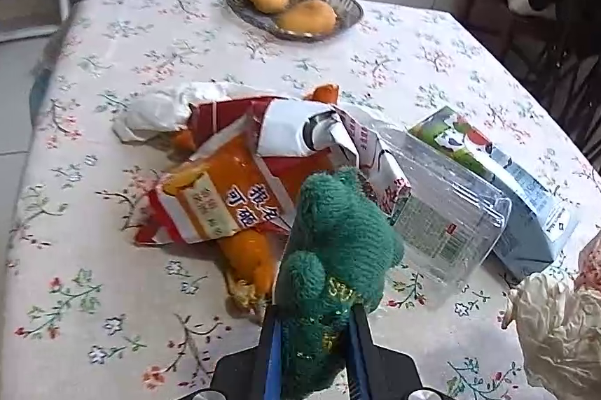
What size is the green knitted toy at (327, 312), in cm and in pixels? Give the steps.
Real span ≈ 6.1 cm
Edges: (306, 396), (360, 187)
Span in the image = √((360 − 306)² + (396 − 187)²) = 216 px
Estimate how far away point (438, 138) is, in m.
0.261
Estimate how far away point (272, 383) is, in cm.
8.9
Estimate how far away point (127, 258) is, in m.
0.219
